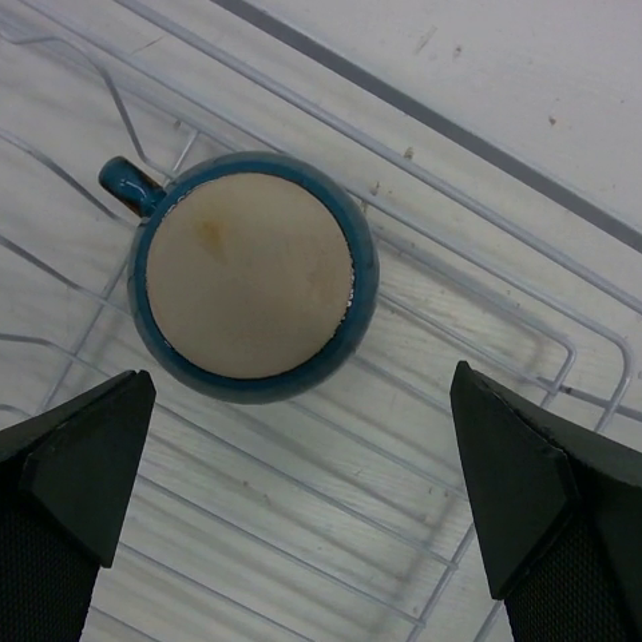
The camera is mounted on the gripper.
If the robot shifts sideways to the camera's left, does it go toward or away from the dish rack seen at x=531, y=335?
Away from

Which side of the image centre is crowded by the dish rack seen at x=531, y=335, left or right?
Right

